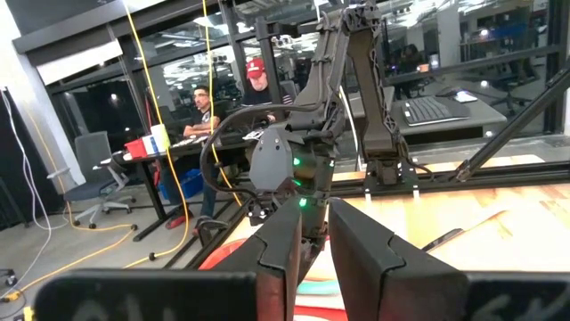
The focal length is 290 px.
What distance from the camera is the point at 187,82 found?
144.28 inches

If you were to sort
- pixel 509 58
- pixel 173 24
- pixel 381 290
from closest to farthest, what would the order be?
pixel 381 290
pixel 509 58
pixel 173 24

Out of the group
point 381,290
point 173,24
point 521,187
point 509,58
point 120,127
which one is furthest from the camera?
point 120,127

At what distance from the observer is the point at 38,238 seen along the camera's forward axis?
325.3cm

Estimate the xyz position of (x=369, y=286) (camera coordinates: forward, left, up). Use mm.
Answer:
(68, -19, -29)

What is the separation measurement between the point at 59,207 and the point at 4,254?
2.873 ft

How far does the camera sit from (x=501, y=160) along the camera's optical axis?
0.701 m

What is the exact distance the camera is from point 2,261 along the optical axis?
2.876 m

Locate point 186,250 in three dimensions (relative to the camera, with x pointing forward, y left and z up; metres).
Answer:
(2.307, 0.812, -0.697)

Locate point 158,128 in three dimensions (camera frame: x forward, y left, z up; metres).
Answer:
(2.274, 1.019, 0.273)

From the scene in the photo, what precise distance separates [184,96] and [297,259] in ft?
13.036

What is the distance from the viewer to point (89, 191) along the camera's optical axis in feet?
10.714

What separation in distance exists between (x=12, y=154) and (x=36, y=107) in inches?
25.79

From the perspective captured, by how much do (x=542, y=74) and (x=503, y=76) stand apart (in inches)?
14.02

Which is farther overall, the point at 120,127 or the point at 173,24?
the point at 120,127

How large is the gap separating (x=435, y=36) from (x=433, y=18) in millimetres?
191

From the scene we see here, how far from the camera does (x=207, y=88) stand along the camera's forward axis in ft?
10.875

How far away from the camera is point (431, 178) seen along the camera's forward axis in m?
0.676

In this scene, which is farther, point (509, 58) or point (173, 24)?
point (173, 24)

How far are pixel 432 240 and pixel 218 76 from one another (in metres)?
3.517

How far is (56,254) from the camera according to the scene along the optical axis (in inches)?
108.83

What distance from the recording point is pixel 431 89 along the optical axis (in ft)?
10.857

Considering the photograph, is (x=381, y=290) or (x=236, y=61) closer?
(x=381, y=290)
